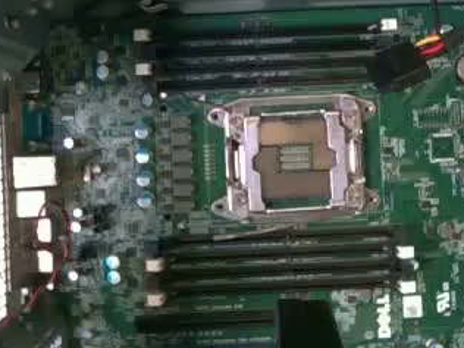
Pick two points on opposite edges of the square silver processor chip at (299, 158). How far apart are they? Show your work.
Real size ≈ 8.3 cm
Edges: (226, 161), (361, 157)
Apparent size = √((361 - 226)² + (161 - 157)²) = 135 px
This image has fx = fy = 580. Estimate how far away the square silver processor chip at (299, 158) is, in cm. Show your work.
Distance from the camera = focal length · real size / apparent size = 580 · 8.3 / 135 = 35.7 cm
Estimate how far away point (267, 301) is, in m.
0.356
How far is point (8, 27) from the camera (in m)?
0.273
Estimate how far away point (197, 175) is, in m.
0.359
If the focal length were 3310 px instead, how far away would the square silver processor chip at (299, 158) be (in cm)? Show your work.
Distance from the camera = focal length · real size / apparent size = 3310 · 8.3 / 135 = 203.5 cm
